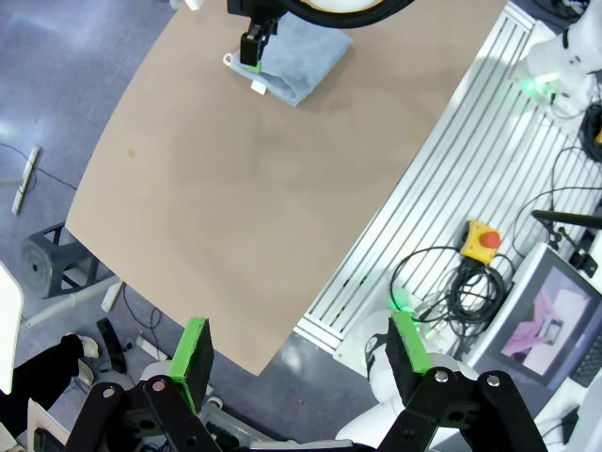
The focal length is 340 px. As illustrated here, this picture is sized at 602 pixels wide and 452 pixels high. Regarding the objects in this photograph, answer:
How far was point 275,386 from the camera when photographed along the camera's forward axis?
1.689m

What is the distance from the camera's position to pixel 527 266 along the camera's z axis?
691 mm

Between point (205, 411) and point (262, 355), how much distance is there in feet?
3.988

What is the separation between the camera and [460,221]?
2.445 ft

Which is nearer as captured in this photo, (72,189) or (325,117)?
(325,117)

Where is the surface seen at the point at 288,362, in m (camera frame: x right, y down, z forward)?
(-0.061, 0.662, 1.662)

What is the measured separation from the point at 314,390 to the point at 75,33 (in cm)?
254.4

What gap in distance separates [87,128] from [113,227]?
4.320 ft

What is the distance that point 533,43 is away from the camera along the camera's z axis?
62.5 cm

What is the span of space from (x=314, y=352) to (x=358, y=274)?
99.4cm

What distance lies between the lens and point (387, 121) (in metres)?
0.603

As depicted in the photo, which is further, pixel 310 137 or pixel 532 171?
pixel 532 171

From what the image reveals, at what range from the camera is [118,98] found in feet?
5.099

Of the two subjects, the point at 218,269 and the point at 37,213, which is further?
the point at 37,213

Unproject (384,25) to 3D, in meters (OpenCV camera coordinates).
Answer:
(0.166, -0.408, 0.577)

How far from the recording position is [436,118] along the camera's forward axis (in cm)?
59.0

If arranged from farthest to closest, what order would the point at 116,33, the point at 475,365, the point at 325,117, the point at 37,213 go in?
the point at 37,213 → the point at 116,33 → the point at 475,365 → the point at 325,117

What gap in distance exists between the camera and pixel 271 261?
0.662m

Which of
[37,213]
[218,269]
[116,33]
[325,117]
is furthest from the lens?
[37,213]

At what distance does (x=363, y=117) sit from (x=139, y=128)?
18.36 inches

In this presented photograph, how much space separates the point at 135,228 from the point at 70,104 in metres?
1.545

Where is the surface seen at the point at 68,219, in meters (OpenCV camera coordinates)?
(-0.573, -0.031, 0.709)

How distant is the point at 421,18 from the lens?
22.20 inches
